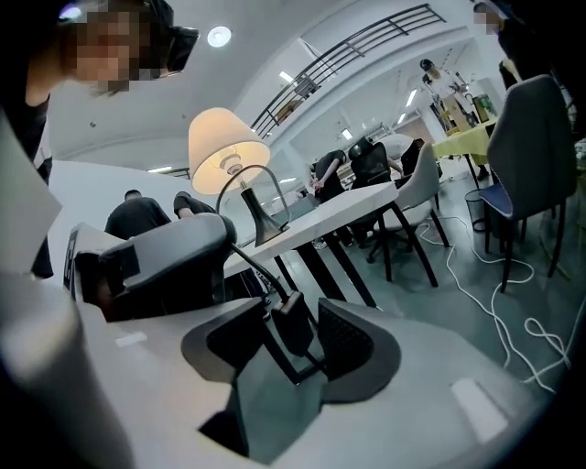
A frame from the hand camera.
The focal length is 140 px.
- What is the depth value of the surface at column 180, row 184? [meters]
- 1.936 m from the camera.
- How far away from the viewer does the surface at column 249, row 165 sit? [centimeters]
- It's roughly 35.5 cm from the lens.
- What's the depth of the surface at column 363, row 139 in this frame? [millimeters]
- Approximately 1175 mm.
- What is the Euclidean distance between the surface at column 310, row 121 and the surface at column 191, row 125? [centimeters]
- Best guess: 320.6 cm.
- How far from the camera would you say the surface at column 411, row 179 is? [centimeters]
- Looks like 51.8 cm.
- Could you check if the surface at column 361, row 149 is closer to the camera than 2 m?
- yep
